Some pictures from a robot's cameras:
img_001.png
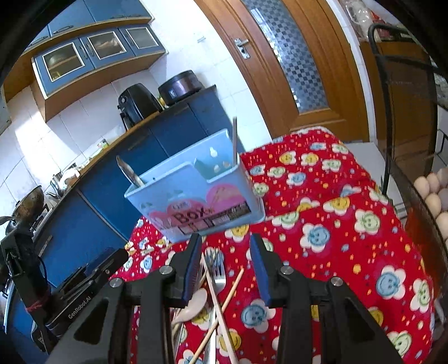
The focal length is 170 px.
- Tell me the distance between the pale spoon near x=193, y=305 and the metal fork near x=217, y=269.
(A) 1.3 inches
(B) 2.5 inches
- B
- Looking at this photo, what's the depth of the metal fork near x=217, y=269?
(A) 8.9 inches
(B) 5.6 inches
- A
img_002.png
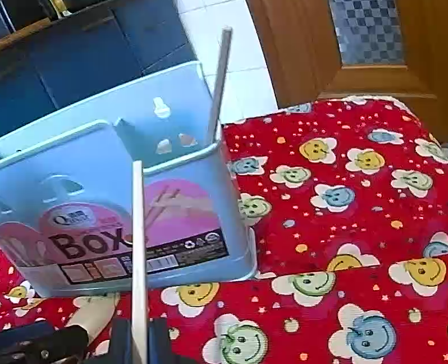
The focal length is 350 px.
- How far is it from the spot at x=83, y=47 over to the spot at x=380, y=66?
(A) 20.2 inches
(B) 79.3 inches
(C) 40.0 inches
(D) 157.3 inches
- C
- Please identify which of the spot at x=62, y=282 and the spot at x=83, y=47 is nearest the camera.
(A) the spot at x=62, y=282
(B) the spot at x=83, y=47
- A
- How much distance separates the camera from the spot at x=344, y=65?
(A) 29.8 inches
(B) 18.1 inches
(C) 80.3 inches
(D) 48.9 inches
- D
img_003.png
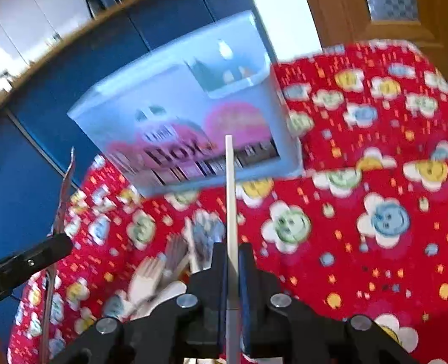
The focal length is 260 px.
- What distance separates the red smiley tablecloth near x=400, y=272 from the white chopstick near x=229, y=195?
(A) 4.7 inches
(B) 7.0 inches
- A
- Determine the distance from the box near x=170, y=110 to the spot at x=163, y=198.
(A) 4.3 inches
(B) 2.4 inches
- A
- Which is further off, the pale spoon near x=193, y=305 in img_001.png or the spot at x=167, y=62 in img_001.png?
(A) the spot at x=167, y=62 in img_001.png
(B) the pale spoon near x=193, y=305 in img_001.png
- A
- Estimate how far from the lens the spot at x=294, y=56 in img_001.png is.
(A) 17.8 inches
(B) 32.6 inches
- B
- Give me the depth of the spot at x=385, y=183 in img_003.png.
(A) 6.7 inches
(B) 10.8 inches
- A
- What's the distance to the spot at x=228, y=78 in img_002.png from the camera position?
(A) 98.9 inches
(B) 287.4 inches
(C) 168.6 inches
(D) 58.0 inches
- D
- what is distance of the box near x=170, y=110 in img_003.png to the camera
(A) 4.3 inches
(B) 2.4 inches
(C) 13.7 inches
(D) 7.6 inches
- D
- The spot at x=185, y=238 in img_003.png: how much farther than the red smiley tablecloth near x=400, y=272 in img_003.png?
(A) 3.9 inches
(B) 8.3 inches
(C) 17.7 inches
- A
